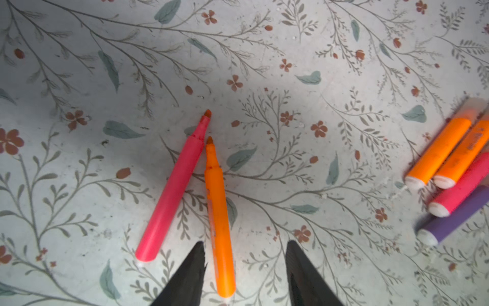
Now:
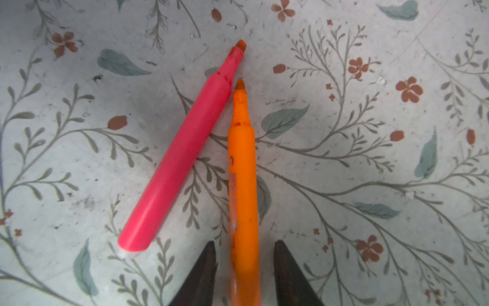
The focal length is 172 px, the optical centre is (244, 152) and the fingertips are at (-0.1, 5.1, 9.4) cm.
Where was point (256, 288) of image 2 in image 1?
[232, 272]
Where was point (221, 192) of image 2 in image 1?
[203, 212]
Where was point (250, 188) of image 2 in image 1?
[222, 208]
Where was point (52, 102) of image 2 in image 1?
[70, 164]
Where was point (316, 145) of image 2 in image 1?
[264, 172]
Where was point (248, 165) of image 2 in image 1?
[220, 193]
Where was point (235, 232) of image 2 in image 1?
[215, 237]
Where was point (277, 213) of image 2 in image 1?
[242, 220]
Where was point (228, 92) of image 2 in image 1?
[202, 146]
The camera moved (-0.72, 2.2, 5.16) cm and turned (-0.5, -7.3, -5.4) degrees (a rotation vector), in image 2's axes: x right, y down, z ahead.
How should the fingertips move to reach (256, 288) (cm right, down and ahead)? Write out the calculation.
Match in image 1: (232, 272)
Lens distortion: small, but non-square pixels can throw off triangulation
Depth by eye ≈ 8.6 cm
Right of the camera ≈ 0.6 cm
Down from the camera ≈ 6.4 cm
From the fingertips = (right, down, depth) - fingertips = (0.6, 6.4, 8.6) - (-0.1, 5.1, 9.4) = (0.7, 1.3, -0.8) cm
Would the fingertips close on that exact spot? yes
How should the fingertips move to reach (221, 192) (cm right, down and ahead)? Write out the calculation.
Match in image 1: (203, 212)
Lens distortion: small, but non-square pixels can throw off triangulation
Depth by eye ≈ 10.0 cm
Right of the camera = (x - centre x) × depth / focal length = (221 - 244) × 10.0 / 172 = -1.3 cm
Down from the camera = (y - centre y) × depth / focal length = (192 - 152) × 10.0 / 172 = 2.3 cm
From the fingertips = (right, down, depth) - fingertips = (-1.3, 2.3, 10.0) - (-0.1, 5.1, 9.4) = (-1.2, -2.8, 0.6) cm
Would the fingertips close on that exact spot? no
